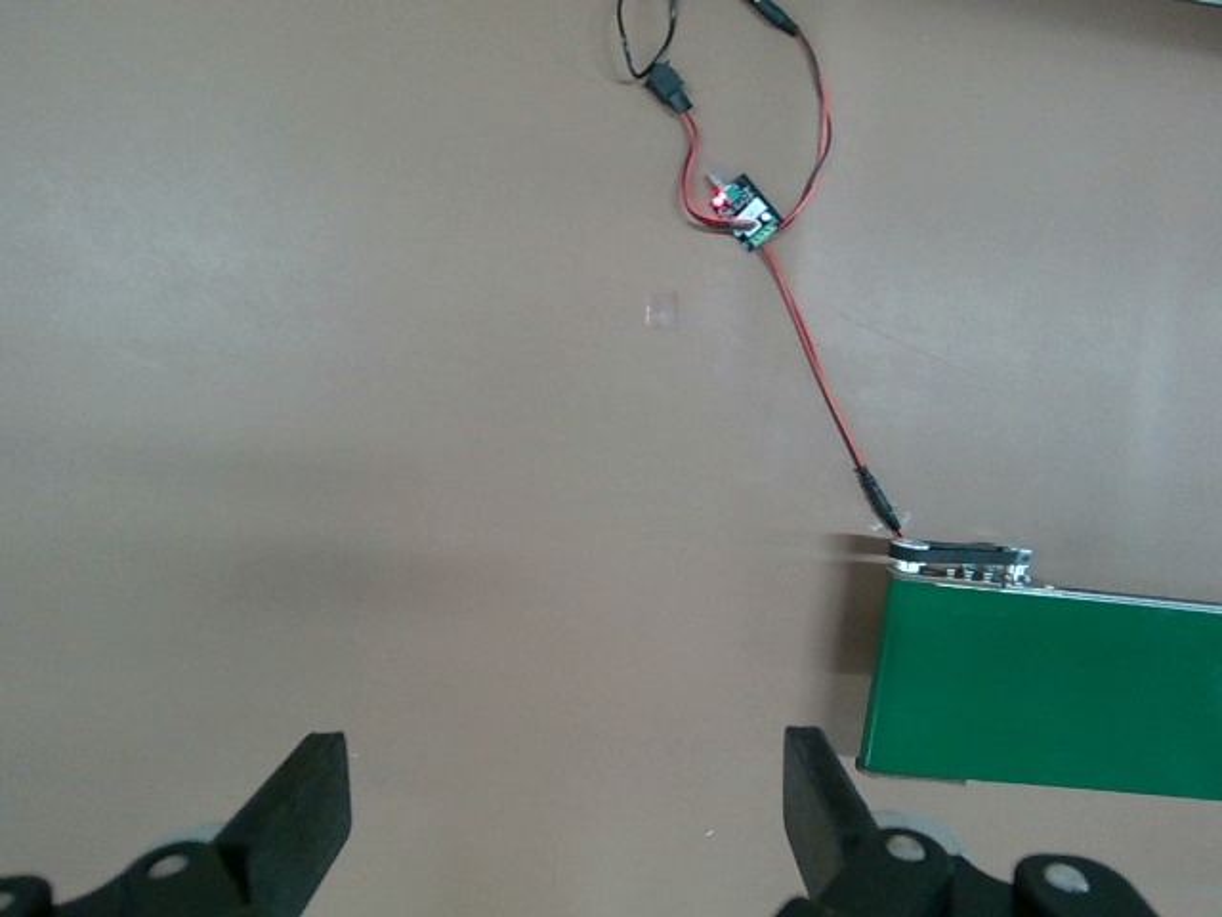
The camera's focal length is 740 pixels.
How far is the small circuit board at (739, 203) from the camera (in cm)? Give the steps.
Actual span ≈ 5.8 cm
Opposite edges: (719, 178), (767, 238)
Apparent span = sqrt((767 - 719)^2 + (238 - 178)^2) = 77 px
Depth = focal length * actual span / apparent span = 740 * 5.8 / 77 = 55.7 cm
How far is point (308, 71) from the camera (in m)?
0.54
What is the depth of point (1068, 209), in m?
0.58
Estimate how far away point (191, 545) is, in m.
0.58
